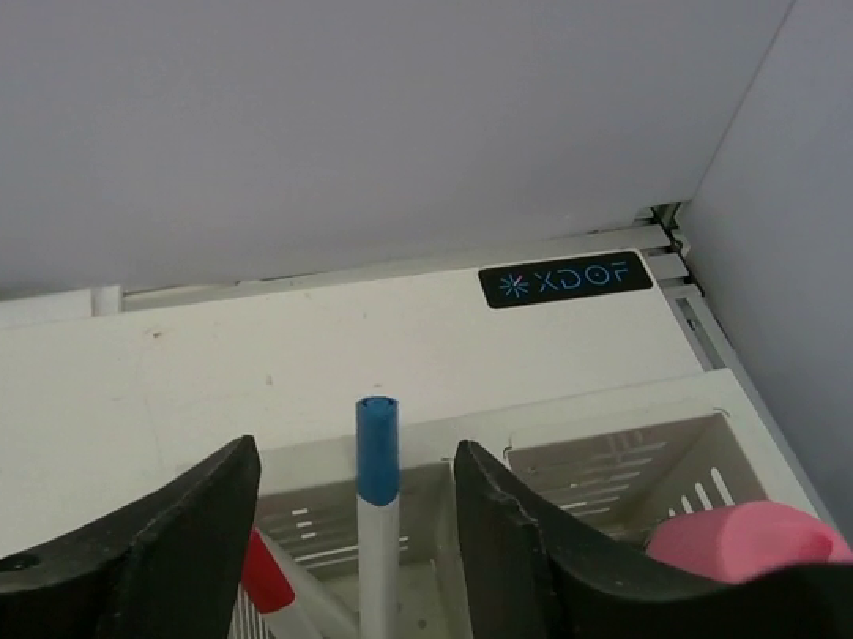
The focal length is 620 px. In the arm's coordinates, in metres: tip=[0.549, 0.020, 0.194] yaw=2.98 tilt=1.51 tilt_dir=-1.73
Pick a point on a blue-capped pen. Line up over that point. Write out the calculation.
Blue-capped pen: pixel (377, 600)
Spot straight below the gripper: (379, 635)
Error right in the picture ≈ 0.003 m
Error up in the picture ≈ -0.017 m (as if seen from straight overhead; perspective puts the point's pixel above the landing spot)
Picture right, in the arm's axes = (cos(yaw), sin(yaw)) = (cos(2.98), sin(2.98)) = (-0.987, 0.161)
Picture up, in the arm's axes = (-sin(yaw), cos(yaw)) = (-0.161, -0.987)
Move = error right * picture right + error up * picture up = 0.003 * (-0.987, 0.161) + (-0.017) * (-0.161, -0.987) = (0.000, 0.017) m
Goal = tip + move = (0.549, 0.020) + (0.000, 0.017) = (0.549, 0.037) m
Length of the move = sqrt(0.000^2 + 0.017^2) = 0.017 m
Lined up before the move (within 0.02 m)? 0.017 < 0.02, so yes
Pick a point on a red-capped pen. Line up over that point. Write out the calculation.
Red-capped pen: pixel (268, 587)
Spot straight below the gripper: (379, 635)
Error right in the picture ≈ -0.029 m
Error up in the picture ≈ -0.015 m (as if seen from straight overhead; perspective puts the point's pixel above the landing spot)
Picture right, in the arm's axes = (cos(yaw), sin(yaw)) = (cos(2.98), sin(2.98)) = (-0.987, 0.161)
Picture up, in the arm's axes = (-sin(yaw), cos(yaw)) = (-0.161, -0.987)
Move = error right * picture right + error up * picture up = -0.029 * (-0.987, 0.161) + (-0.015) * (-0.161, -0.987) = (0.031, 0.010) m
Goal = tip + move = (0.549, 0.020) + (0.031, 0.010) = (0.580, 0.030) m
Length of the move = sqrt(0.031^2 + 0.010^2) = 0.033 m
Lined up before the move (within 0.02 m)? 0.033 >= 0.02, so no
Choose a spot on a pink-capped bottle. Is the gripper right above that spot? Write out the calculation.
Pink-capped bottle: pixel (741, 537)
Spot straight below the gripper: (379, 635)
Error right in the picture ≈ 0.098 m
Error up in the picture ≈ -0.012 m (as if seen from straight overhead; perspective puts the point's pixel above the landing spot)
Picture right, in the arm's axes = (cos(yaw), sin(yaw)) = (cos(2.98), sin(2.98)) = (-0.987, 0.161)
Picture up, in the arm's axes = (-sin(yaw), cos(yaw)) = (-0.161, -0.987)
Move = error right * picture right + error up * picture up = 0.098 * (-0.987, 0.161) + (-0.012) * (-0.161, -0.987) = (-0.095, 0.028) m
Goal = tip + move = (0.549, 0.020) + (-0.095, 0.028) = (0.454, 0.048) m
Length of the move = sqrt((-0.095)^2 + 0.028^2) = 0.099 m
Lined up (within 0.02 m)? 0.099 >= 0.02, so no
